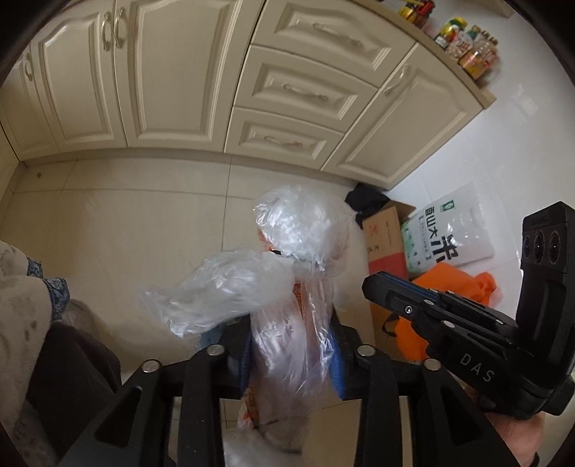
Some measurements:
- Looking at this photo, what's the depth of point <119, 357>?
- around 478 millimeters
- How far away from the viewer does point <377, 66> sit?
- around 431 millimeters
- Report the depth value at point <306, 292>.
- around 107 millimeters
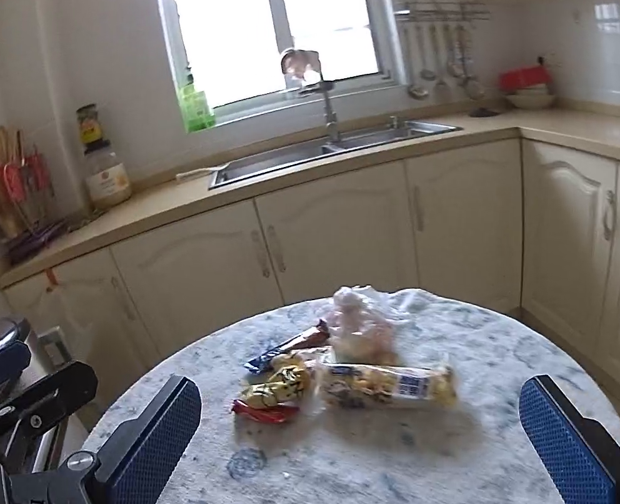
- Looking at this photo, what's the depth of point <365, 54>?
- around 1488 millimeters
- How far away from the viewer does point <535, 369> sit?
- around 306 millimeters
- Report the depth value at point <142, 288>.
- around 987 millimeters
